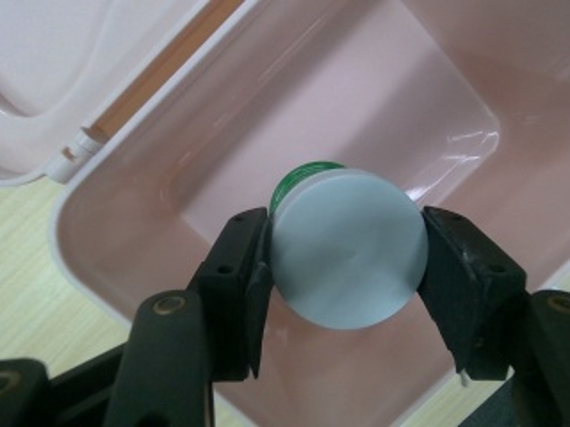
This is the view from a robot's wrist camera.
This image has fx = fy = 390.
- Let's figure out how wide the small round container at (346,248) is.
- 4 cm
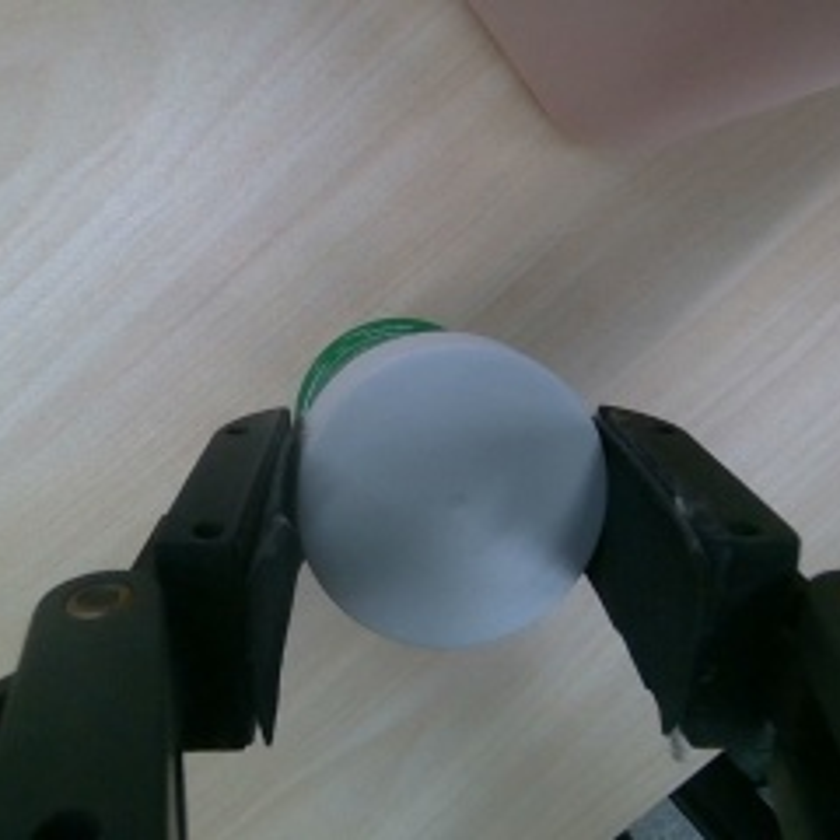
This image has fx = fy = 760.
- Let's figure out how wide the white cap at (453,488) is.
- 4 cm
